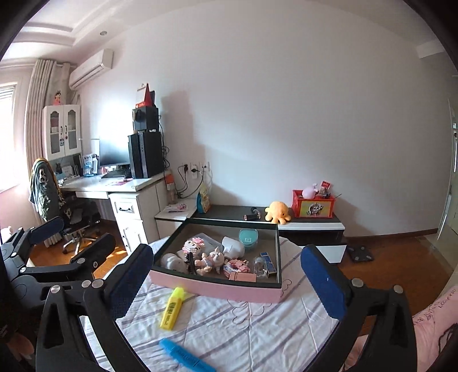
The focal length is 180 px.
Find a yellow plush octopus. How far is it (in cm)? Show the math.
Pixel: (277, 211)
Edges: (266, 213), (288, 213)
Size in the image = 288 − 266 = 22 px
Real size ≈ 15.9 cm
Depth = focal length × real size / size in the image = 180 × 15.9 / 22 = 130.1 cm
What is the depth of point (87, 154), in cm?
175.9
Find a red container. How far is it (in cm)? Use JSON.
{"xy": [318, 207], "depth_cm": 124.1}
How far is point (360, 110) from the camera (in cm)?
110.6
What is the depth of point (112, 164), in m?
1.518
